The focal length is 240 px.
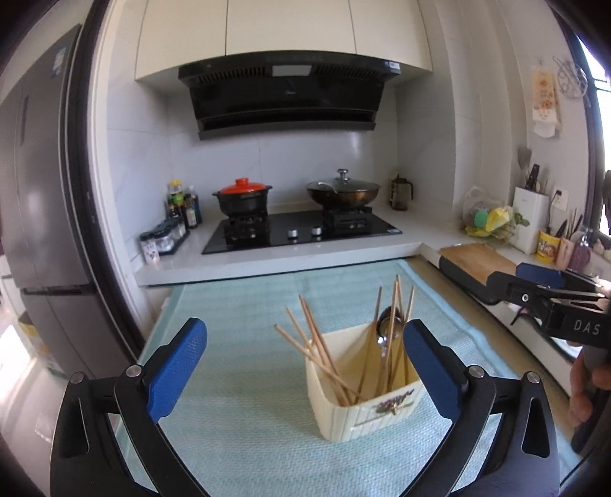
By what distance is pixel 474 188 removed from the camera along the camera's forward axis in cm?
78.9

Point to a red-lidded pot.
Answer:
[242, 192]

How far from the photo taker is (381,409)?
9.14 inches

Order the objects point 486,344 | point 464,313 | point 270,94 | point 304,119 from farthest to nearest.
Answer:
point 304,119, point 270,94, point 464,313, point 486,344

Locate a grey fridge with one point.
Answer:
[42,190]

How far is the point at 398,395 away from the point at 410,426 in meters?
0.124

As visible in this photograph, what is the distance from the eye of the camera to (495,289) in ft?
0.442

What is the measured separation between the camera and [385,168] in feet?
4.047

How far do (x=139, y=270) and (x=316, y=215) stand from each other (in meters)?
0.815

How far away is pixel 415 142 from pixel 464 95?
391 millimetres

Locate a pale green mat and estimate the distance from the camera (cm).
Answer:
(236, 382), 37.7 cm

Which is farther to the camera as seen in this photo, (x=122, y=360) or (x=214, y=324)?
(x=122, y=360)

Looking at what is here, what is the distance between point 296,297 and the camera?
625mm

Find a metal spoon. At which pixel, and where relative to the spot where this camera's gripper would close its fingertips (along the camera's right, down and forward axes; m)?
(385, 324), offset (0.123, 0.073, 0.199)

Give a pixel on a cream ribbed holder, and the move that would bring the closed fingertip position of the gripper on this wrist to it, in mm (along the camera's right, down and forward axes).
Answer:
[362,417], offset (73, 165, 100)

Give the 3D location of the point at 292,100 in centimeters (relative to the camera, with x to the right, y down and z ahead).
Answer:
(-4.8, -67.7, 89.3)

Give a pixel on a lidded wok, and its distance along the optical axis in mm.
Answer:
(343, 189), 862 mm

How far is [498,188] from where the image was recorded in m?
0.712

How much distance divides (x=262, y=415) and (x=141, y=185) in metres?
0.884

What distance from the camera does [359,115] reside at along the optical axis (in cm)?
101.4

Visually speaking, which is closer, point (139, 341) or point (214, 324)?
point (214, 324)

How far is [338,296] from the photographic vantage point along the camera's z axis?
62.2 cm

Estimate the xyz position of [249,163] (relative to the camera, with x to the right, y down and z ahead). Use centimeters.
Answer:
(-27.8, -45.8, 112.4)
